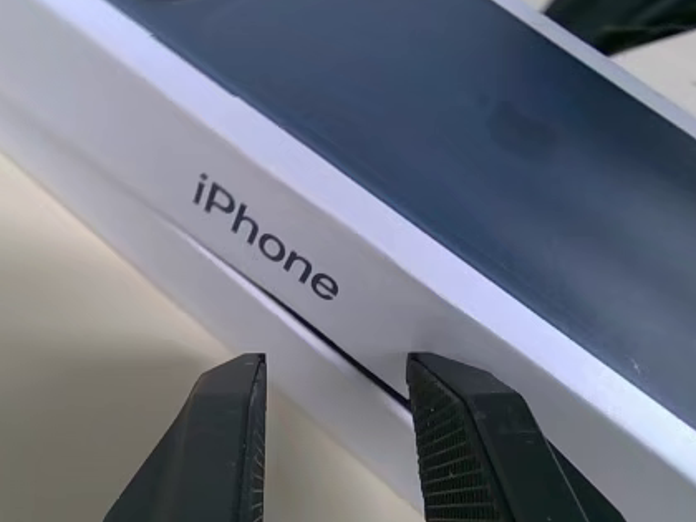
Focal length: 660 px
the spot at pixel column 53, row 14 distance from lens: 99 mm
viewer distance to the spot at pixel column 408, row 236: 95 mm
distant one of the spot at pixel column 229, row 292, the spot at pixel column 610, row 63: the spot at pixel column 610, row 63
the spot at pixel column 90, row 360 z-depth: 113 mm
